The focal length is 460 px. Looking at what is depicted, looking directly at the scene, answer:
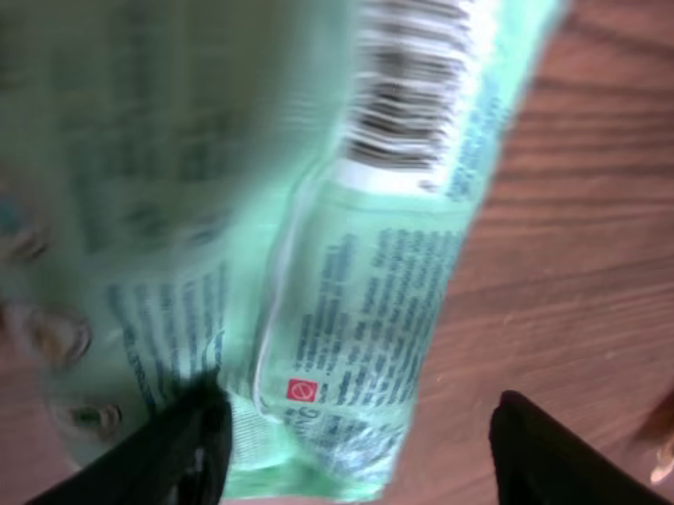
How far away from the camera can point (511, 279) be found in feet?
0.44

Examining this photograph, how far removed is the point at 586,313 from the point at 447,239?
79 millimetres

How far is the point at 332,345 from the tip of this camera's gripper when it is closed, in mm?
14

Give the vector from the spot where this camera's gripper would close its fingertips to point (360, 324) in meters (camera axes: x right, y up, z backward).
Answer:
(0.004, 0.018, -0.006)

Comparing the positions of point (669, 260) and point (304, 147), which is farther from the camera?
point (669, 260)

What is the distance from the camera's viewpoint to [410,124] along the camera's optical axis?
0.287ft

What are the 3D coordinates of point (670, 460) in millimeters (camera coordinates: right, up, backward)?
(169, -106, -224)

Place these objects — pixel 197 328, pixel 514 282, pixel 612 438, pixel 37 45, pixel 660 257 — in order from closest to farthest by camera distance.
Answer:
pixel 37 45
pixel 197 328
pixel 514 282
pixel 660 257
pixel 612 438

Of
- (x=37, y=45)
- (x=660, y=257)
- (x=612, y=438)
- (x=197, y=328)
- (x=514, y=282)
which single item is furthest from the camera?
(x=612, y=438)

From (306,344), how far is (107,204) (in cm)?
4.7

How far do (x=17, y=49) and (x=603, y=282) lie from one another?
0.16m

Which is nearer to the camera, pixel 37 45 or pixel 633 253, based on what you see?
pixel 37 45

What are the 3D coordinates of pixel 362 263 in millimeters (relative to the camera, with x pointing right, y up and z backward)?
(5, -2, -95)

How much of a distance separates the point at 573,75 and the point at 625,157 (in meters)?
0.04

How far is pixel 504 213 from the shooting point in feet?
0.39

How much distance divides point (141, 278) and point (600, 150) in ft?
0.38

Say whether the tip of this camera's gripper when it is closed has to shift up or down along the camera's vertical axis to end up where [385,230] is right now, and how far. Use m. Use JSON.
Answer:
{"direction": "up", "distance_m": 0.038}

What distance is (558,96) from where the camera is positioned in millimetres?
106

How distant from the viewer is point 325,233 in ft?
0.30

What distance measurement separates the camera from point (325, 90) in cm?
8.1

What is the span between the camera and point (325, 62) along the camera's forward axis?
0.08 metres

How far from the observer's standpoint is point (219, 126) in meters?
0.08

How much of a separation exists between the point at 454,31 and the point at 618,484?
0.08 meters

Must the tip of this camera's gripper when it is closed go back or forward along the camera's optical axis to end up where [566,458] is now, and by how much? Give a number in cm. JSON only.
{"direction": "back", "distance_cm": 3.0}

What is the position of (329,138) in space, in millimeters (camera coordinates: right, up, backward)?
(-1, 21, -85)

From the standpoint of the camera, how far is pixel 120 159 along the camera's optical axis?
0.08m

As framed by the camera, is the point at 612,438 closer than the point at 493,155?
No
